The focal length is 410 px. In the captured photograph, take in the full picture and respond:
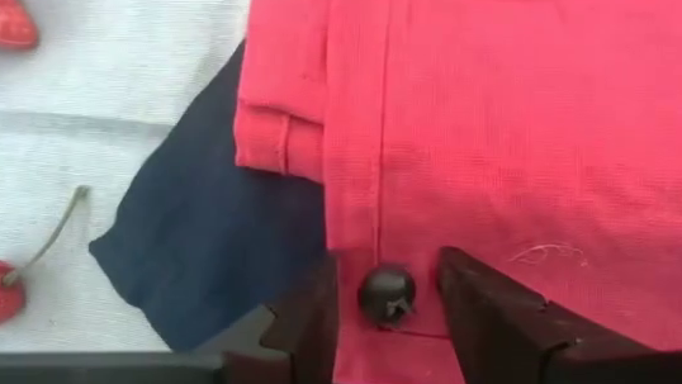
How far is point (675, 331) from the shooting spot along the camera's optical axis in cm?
9.0

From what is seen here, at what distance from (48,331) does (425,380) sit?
4.29 inches

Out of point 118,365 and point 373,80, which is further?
point 373,80

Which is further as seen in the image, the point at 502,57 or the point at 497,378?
the point at 502,57

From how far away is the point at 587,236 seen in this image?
0.307 feet

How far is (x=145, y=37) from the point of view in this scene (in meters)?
0.126

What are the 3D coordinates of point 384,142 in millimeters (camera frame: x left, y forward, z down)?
(-11, 99, -12)

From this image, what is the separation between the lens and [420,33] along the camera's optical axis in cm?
10.0

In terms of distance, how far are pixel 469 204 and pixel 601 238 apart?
31 mm

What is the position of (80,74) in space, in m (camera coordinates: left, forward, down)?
(0.080, 0.128, -0.036)

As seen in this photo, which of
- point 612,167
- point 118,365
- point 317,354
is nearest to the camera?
point 118,365

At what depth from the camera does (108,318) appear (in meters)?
0.119

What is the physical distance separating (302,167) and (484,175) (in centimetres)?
4.4

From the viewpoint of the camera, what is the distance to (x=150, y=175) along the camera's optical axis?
0.119 metres

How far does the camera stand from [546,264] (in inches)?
3.72

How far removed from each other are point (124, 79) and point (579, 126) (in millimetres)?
127

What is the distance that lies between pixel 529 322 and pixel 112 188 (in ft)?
0.379

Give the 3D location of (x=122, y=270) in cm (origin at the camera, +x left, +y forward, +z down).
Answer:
(6.2, 11.9, 2.2)

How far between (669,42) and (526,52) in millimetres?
34

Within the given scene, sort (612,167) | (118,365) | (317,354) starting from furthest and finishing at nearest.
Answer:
1. (612,167)
2. (317,354)
3. (118,365)

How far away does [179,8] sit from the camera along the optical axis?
0.125m

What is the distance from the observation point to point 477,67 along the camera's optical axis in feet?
0.324

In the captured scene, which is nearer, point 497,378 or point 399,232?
point 497,378
